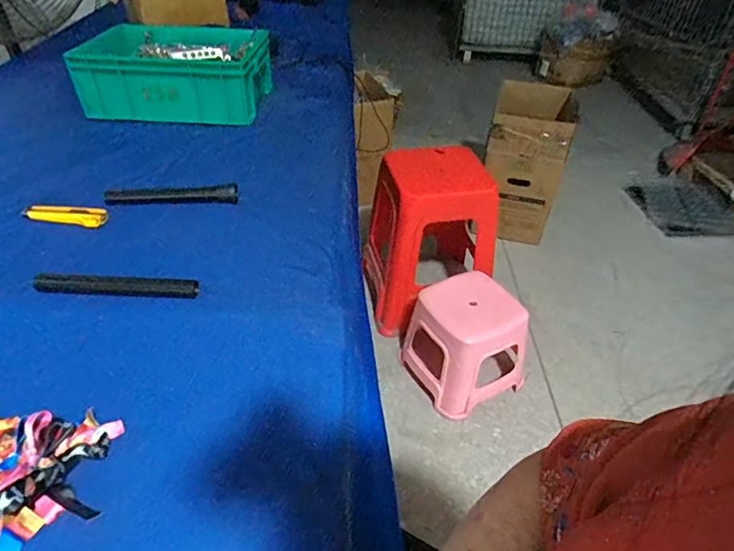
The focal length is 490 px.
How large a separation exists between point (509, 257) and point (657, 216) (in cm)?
81.7

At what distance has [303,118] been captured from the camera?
47.50 inches

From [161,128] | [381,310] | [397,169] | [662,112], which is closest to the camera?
[161,128]

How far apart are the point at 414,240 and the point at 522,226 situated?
18.17 inches

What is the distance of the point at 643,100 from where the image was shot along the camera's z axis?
7.885 feet

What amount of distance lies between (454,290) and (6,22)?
156.2cm

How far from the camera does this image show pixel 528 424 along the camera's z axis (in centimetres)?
138.5

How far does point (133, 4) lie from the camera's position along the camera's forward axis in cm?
151.5

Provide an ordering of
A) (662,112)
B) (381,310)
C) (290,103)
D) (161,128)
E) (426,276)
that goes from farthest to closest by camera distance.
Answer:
1. (662,112)
2. (426,276)
3. (381,310)
4. (290,103)
5. (161,128)

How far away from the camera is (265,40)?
4.033 ft

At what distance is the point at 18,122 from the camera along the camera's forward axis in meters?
1.18

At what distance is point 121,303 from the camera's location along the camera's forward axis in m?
0.67

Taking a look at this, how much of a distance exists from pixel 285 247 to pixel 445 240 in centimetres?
112.2

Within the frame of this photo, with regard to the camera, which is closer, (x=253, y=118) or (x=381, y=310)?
(x=253, y=118)

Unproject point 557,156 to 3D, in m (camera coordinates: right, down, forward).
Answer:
(0.706, -0.441, 1.805)

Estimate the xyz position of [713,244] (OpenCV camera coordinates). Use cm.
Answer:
(139.2, -12.4, 196.0)

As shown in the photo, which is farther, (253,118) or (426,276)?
(426,276)

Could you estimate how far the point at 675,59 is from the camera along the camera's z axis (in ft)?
7.20

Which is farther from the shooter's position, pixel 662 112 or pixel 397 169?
pixel 662 112

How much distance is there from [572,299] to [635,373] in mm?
307

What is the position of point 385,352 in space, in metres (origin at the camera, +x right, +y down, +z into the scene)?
(0.057, 0.243, 1.548)

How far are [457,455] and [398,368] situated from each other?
0.32 m

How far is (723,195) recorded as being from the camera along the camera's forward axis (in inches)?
80.71
